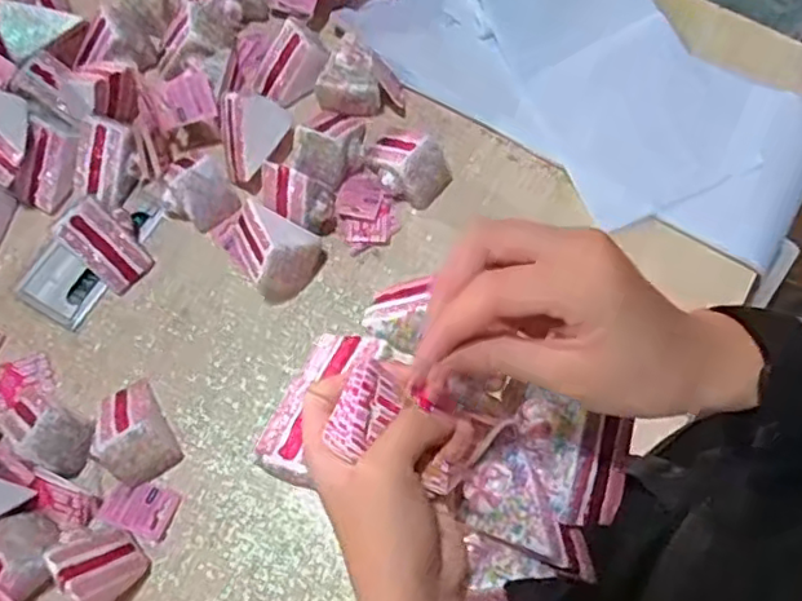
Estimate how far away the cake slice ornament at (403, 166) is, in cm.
73.9
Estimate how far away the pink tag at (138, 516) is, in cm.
64.2
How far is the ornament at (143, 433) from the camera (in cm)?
63.5
